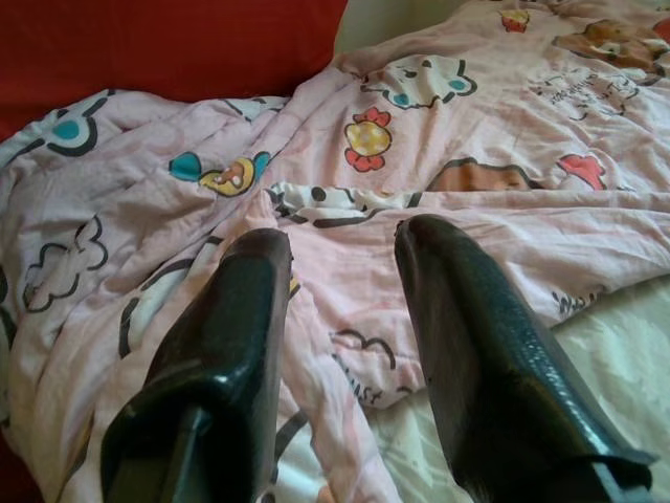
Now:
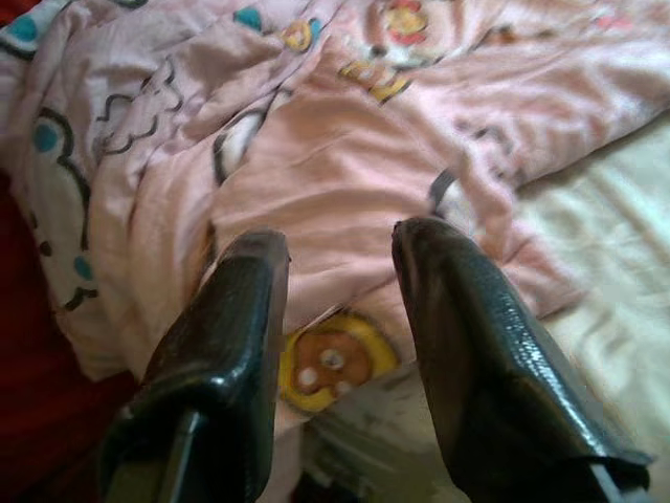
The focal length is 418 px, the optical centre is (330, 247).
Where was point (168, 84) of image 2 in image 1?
[93, 241]
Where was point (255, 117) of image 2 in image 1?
[176, 273]
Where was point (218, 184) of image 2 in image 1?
[120, 356]
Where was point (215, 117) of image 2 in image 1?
[138, 272]
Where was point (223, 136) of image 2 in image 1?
[136, 301]
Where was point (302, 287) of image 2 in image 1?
out of view
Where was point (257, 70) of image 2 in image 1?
[186, 221]
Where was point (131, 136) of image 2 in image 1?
[51, 296]
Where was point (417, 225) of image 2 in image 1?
on the gripper
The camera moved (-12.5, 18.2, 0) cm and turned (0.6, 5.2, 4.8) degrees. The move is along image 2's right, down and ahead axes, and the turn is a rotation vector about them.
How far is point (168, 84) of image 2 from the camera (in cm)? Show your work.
Same point in image 1: (93, 241)
Lens distortion: small
With the camera's turn undone = (93, 241) rotated by (-0.6, -5.2, -4.8) degrees = (41, 268)
Parallax in y = 268 - 84 = 184 px
Pixels from centre = 268 - 247 = 21 px
Depth = (focal length · move down - pixels from centre · move ahead) / parallax = (418 · 18.2 - 21 · 0) / 184 = (7607.6 - 0) / 184 = 7607.6 / 184 = 41.3 cm
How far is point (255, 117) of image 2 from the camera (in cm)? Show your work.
Same point in image 1: (176, 273)
Lens distortion: small
With the camera's turn undone = (176, 273) rotated by (-0.6, -5.2, -4.8) degrees = (134, 293)
Parallax in y = 293 - 117 = 176 px
Pixels from centre = 293 - 247 = 46 px
Depth = (focal length · move down - pixels from centre · move ahead) / parallax = (418 · 18.2 - 46 · 0) / 176 = (7607.6 - 0) / 176 = 7607.6 / 176 = 43.2 cm
